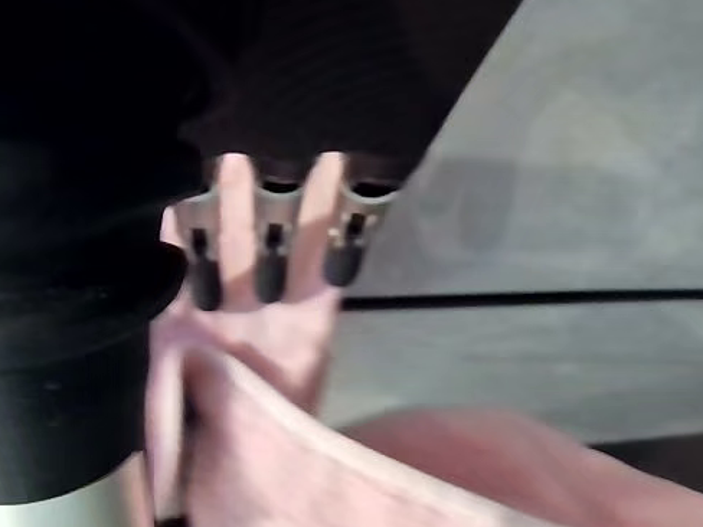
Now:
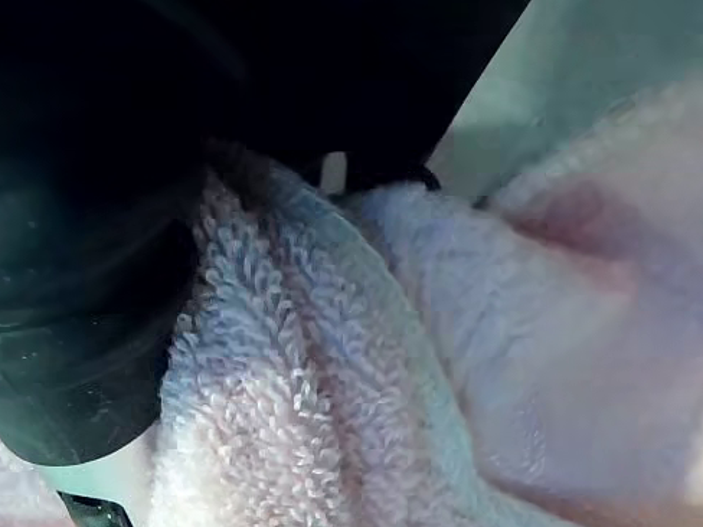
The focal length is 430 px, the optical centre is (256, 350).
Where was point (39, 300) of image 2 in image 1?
on the gripper
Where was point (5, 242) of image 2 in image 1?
on the gripper
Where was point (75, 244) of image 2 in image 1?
on the gripper
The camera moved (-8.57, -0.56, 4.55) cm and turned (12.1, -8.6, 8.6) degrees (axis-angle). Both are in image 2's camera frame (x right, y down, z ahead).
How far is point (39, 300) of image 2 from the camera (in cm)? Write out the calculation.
Match in image 1: it moves with the camera, so can't triangulate
Depth ≈ 6.4 cm
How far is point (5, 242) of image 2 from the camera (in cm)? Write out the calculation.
Match in image 1: it moves with the camera, so can't triangulate
Depth ≈ 5.5 cm
